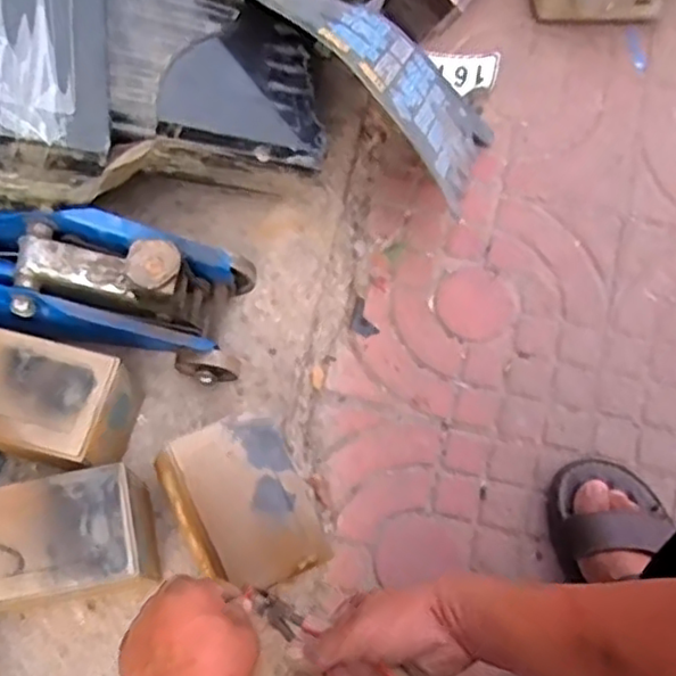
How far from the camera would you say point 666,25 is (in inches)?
38.56

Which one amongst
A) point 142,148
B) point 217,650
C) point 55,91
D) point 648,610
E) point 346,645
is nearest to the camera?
point 648,610

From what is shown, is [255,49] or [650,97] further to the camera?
[650,97]

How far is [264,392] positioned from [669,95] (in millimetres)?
627

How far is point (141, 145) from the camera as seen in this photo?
665 mm

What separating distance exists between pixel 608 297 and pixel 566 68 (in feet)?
1.02

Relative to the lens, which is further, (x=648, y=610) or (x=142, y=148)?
(x=142, y=148)

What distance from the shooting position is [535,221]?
873 mm

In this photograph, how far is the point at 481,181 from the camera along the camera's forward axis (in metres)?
0.89

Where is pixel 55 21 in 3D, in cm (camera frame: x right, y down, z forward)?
(-22.0, -24.1, 60.1)

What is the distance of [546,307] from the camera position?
0.83 metres

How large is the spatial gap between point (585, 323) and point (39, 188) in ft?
1.88

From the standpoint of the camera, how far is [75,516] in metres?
0.58

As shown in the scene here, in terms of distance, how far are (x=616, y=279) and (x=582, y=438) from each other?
195 mm

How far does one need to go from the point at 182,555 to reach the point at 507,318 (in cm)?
43.9

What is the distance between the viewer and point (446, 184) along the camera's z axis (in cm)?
75.5

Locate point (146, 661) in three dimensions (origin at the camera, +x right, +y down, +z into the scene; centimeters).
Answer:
(-12.2, 20.6, 43.1)

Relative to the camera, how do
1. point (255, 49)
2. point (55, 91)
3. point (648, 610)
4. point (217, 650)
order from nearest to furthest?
1. point (648, 610)
2. point (217, 650)
3. point (55, 91)
4. point (255, 49)

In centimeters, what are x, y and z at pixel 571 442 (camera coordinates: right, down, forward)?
(25.2, 11.5, 77.1)

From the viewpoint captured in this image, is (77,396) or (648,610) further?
(77,396)

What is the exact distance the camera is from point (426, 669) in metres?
0.49

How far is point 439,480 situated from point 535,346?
0.19 metres

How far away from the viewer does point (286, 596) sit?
681 millimetres
